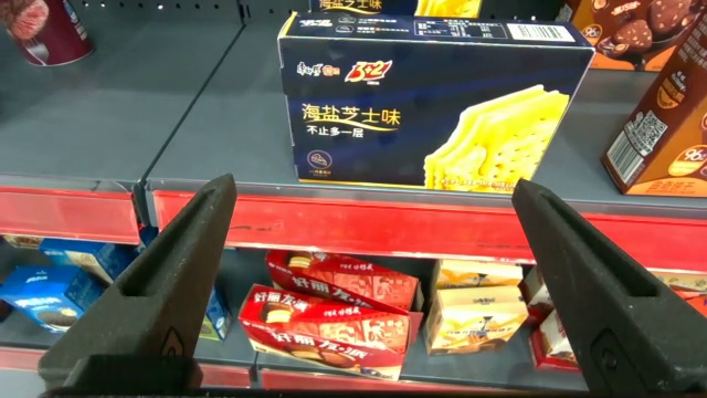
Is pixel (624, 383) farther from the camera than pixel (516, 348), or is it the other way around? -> pixel (516, 348)
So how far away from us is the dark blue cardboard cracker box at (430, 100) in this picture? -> 19.6 cm
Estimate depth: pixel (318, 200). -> 24.3 cm
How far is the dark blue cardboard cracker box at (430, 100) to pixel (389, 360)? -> 39.8 cm
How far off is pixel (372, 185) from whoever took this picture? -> 24.3 cm
